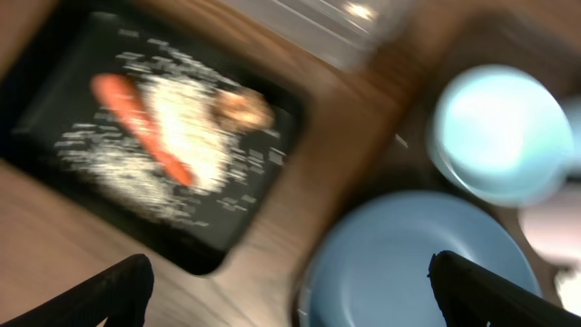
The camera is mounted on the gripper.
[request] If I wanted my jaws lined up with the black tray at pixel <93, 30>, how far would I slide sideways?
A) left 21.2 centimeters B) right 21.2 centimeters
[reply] A
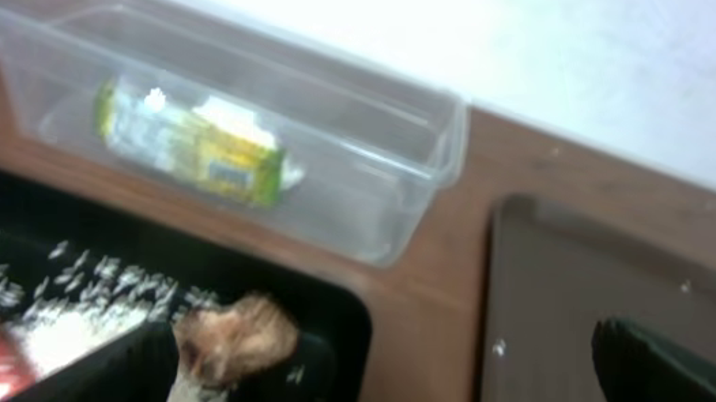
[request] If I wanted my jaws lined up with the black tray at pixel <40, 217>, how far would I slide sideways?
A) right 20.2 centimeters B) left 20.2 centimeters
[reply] B
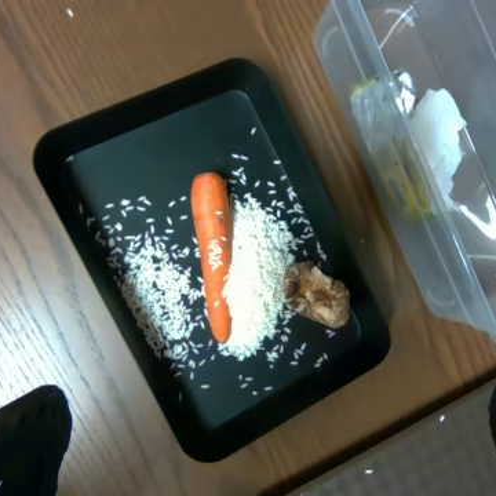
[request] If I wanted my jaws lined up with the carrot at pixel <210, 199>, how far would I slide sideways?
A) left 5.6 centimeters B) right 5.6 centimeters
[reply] A
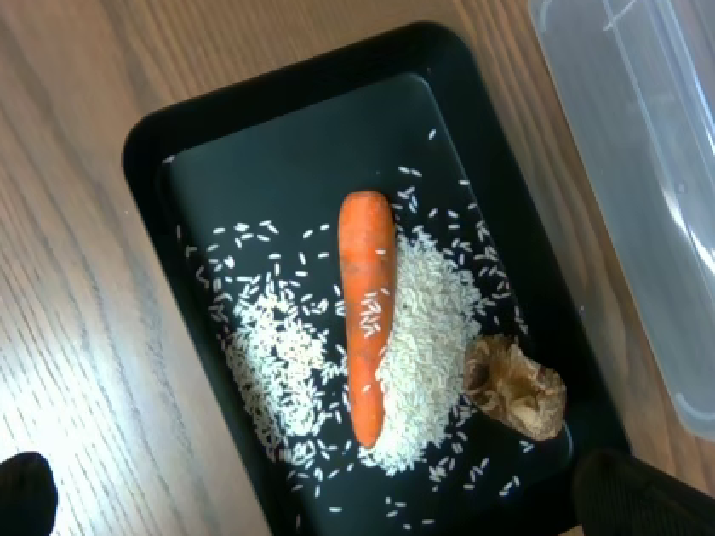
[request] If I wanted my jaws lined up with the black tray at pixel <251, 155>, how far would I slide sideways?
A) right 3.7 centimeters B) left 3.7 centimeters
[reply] B
